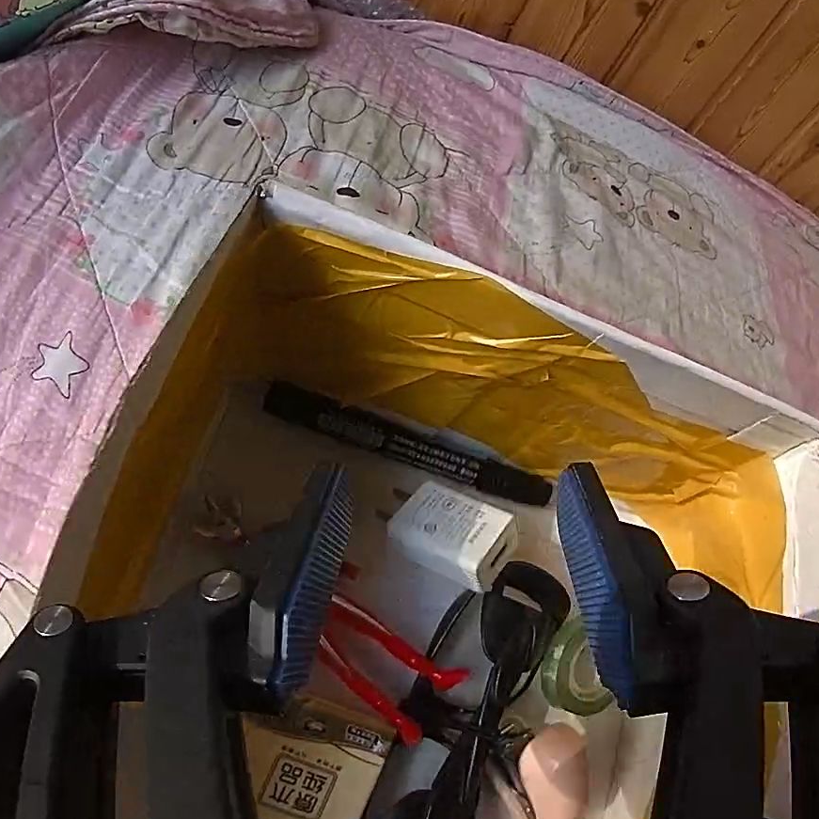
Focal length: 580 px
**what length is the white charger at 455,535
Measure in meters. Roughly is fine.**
Approximately 0.05 meters.

